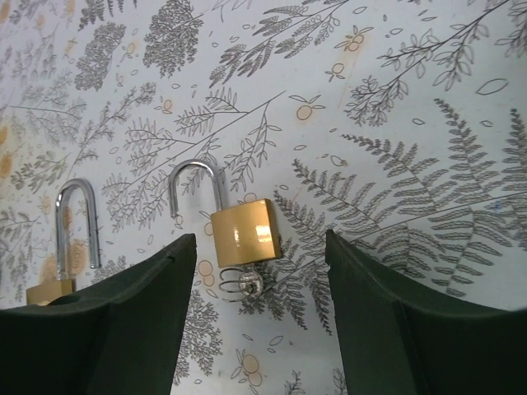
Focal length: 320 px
Question: What's the depth to the padlock at pixel (43, 294)? In cm, please.
Answer: That's 26.1 cm.

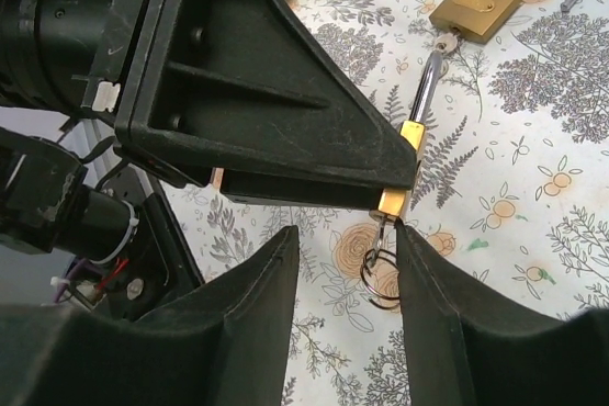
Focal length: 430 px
Question: What's the depth to the small brass padlock at pixel (478, 4)? In cm, please.
Answer: That's 32.8 cm.

